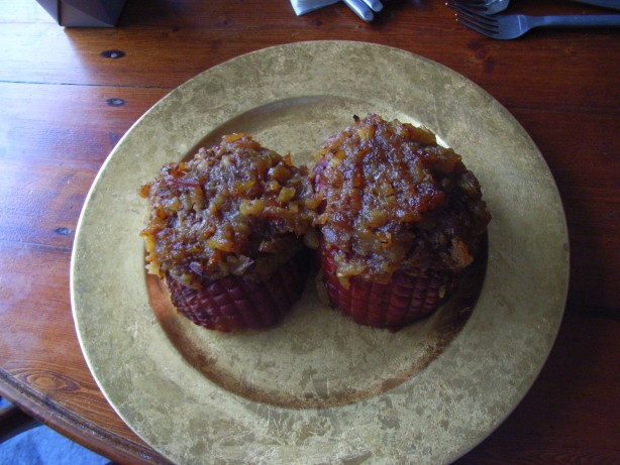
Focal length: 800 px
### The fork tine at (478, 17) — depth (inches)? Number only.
21.0

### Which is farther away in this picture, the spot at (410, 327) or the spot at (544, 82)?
spot at (544, 82)

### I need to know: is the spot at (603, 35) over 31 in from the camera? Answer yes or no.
no

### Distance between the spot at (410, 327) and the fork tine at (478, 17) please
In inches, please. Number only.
9.0

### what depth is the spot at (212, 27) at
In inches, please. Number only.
22.1

